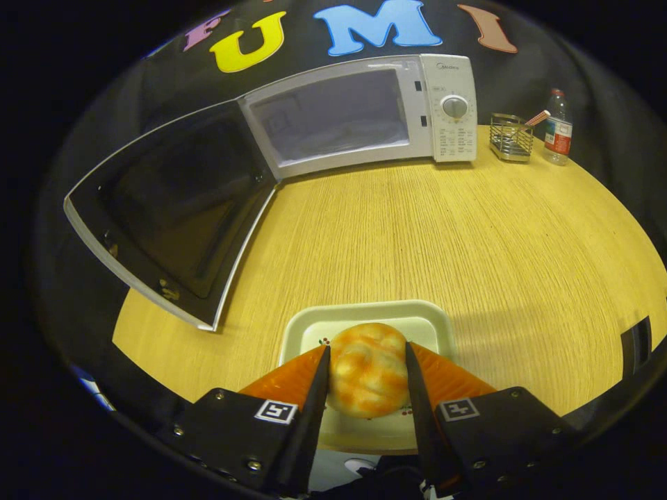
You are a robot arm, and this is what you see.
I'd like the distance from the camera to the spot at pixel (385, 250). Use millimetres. About 263 millimetres from the camera.
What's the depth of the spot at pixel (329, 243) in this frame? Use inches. It's about 12 inches away.
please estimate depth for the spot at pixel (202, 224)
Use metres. About 0.26 metres from the camera.
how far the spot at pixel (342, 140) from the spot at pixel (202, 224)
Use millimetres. It comes to 288 millimetres.
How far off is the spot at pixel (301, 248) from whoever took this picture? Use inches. Around 13 inches.
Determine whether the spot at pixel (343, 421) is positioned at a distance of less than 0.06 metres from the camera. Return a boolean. false
